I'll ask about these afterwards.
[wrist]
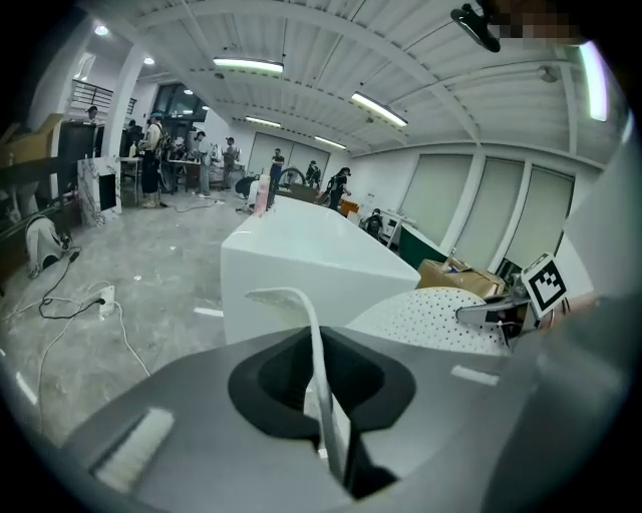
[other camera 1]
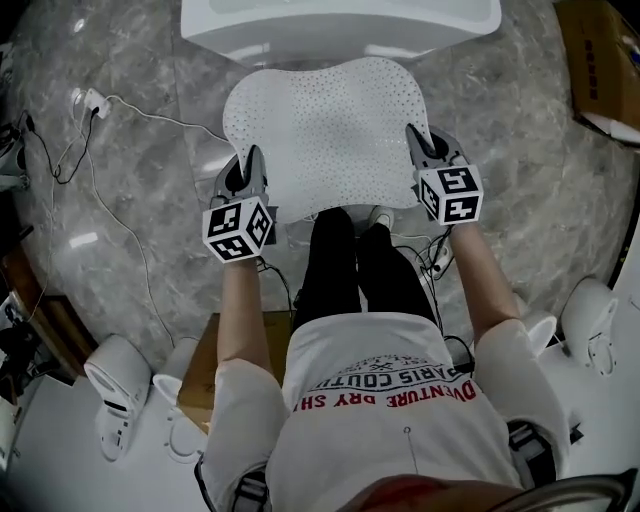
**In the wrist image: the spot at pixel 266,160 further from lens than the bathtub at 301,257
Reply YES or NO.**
YES

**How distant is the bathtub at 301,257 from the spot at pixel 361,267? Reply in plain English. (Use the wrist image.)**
I get 0.20m.

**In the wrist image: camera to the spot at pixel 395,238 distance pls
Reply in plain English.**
The depth is 3.38m.

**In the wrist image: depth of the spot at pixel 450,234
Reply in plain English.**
Looks like 2.38m.

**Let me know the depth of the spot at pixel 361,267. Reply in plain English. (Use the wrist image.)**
I'd say 0.47m.

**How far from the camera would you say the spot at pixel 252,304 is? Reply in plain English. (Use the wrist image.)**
Close to 0.45m.

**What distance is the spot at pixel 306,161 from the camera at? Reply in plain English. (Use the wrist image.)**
Approximately 5.43m.

